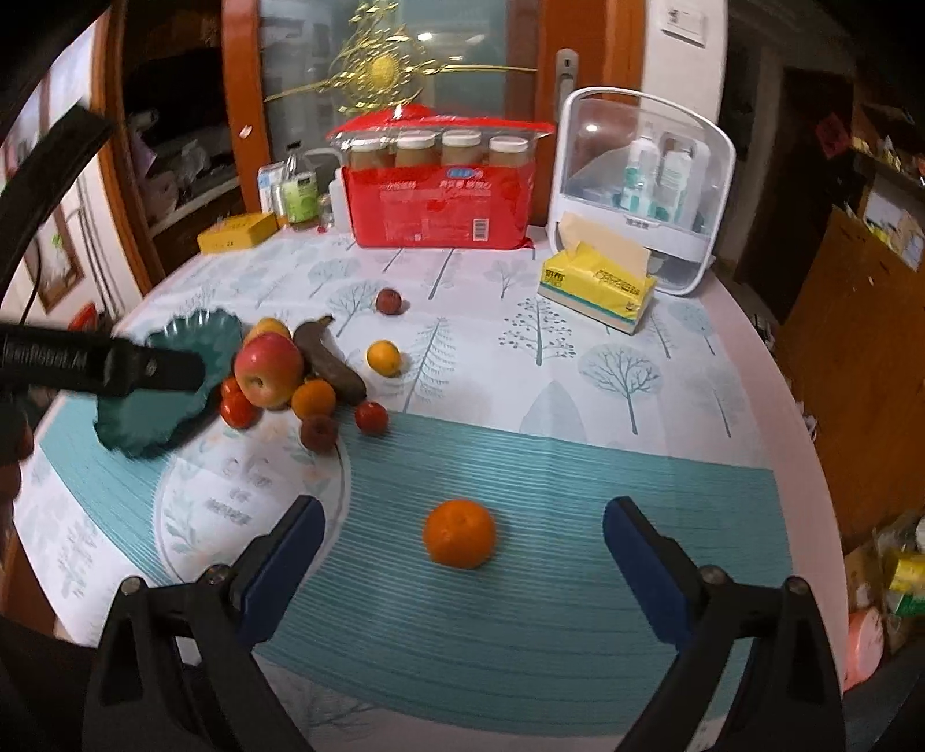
Any idea how wide the orange at pixel 461,536 is? No need to be exact. 0.05 m
I'd like to know the distance between the red apple at pixel 267,364 and the white container at pixel 599,124. No need to be exact. 0.53 m
Compare the depth of the red apple at pixel 267,364 and the orange at pixel 461,536; which is closer to the camera? The orange
Judging from the image, how far is the orange at pixel 461,536 from the yellow tissue pack at pixel 599,277? No need to be exact. 0.33 m
